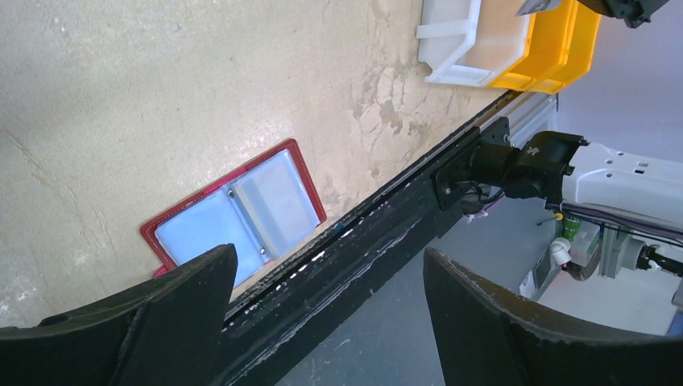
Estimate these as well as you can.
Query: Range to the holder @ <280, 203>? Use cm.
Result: 34.5 cm
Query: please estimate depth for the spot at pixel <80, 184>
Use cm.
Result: 24.6 cm
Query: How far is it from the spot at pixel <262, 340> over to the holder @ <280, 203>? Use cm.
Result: 16.0 cm
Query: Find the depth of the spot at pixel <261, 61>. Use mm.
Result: 306 mm
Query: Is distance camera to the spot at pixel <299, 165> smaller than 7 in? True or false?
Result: false
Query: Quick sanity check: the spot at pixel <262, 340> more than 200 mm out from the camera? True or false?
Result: true
